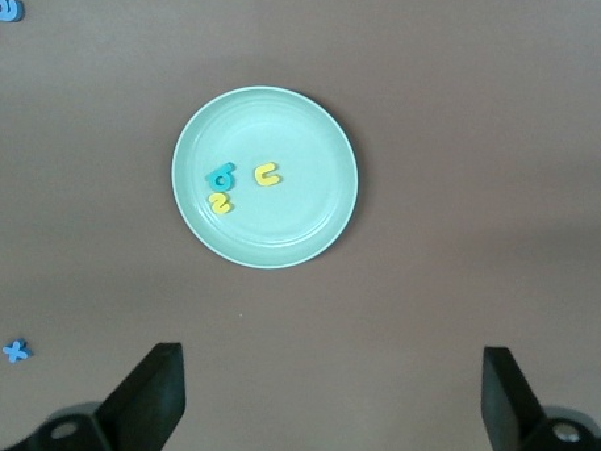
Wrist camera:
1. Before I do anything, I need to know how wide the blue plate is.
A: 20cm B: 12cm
A
